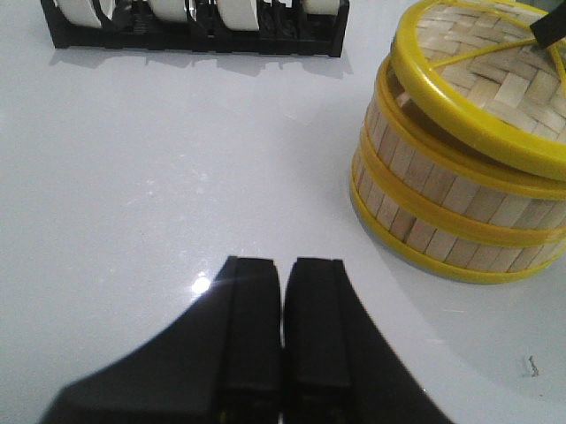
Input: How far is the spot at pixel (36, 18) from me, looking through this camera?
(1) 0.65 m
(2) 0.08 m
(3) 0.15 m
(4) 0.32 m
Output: (1)
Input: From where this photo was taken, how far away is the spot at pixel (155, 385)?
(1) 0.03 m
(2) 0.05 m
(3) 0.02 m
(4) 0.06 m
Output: (4)
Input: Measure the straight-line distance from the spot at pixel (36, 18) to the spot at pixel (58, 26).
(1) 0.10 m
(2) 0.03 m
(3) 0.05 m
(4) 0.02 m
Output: (1)
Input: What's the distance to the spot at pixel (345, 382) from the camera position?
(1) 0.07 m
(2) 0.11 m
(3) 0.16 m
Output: (1)
